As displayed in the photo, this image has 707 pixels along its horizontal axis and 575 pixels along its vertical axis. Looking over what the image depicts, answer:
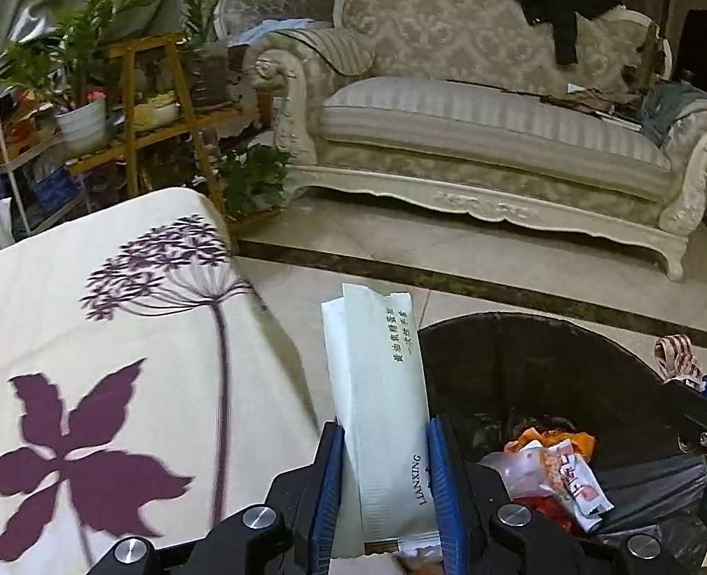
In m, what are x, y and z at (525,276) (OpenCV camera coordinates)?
(0.569, -0.043, 1.347)

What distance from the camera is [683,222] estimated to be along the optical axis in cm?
121.7

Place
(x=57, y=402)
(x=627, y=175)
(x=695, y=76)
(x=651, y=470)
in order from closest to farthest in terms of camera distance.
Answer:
(x=57, y=402), (x=651, y=470), (x=627, y=175), (x=695, y=76)

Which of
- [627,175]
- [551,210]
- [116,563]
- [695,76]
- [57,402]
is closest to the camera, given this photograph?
[116,563]

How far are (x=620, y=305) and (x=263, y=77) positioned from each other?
4.916 feet

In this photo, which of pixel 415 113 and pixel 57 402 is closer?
pixel 57 402

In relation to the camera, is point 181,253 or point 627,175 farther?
point 627,175

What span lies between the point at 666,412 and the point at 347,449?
12.8 cm

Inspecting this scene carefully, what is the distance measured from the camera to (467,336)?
1.131 ft

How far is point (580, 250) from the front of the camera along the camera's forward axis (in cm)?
147.9

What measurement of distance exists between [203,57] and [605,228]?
1454 mm

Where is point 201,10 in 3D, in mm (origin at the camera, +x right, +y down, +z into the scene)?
(-461, -827, 1027)

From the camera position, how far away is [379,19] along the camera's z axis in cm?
177.2

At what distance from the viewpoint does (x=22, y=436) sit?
6.50 inches

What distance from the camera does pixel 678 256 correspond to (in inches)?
51.28

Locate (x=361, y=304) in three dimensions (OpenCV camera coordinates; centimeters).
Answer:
(0.3, 0.6, 14.4)

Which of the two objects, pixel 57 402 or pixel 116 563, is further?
pixel 57 402

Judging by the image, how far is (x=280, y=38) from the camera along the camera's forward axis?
1.372 metres

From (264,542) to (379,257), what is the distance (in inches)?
54.00

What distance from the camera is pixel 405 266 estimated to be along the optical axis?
1.392 m

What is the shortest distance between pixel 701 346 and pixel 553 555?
58.77 inches

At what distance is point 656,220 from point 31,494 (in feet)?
5.682

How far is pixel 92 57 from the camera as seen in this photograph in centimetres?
94.1
